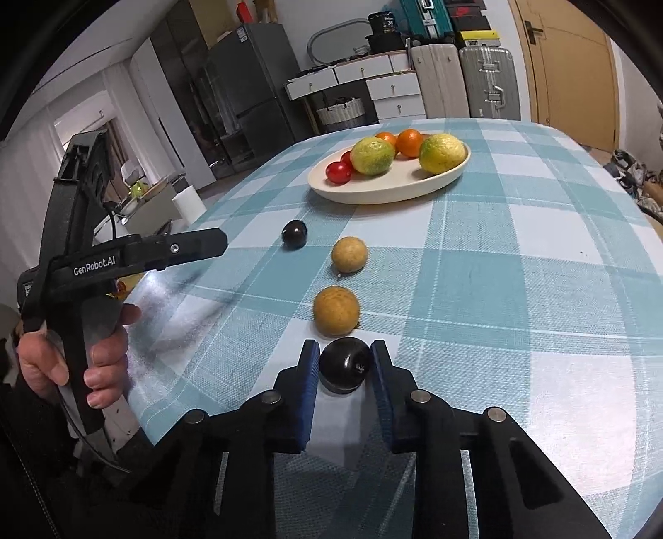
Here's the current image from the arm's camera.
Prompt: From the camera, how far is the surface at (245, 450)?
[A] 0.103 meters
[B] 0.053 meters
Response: B

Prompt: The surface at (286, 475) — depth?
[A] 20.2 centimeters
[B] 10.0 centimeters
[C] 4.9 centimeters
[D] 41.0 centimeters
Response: B

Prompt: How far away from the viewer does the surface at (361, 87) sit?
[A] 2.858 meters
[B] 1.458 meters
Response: B

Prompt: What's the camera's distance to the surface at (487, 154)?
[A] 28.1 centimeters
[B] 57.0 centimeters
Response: A

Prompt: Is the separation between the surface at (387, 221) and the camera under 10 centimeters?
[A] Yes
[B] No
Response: B

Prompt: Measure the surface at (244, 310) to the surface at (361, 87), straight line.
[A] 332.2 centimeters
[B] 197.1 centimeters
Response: B

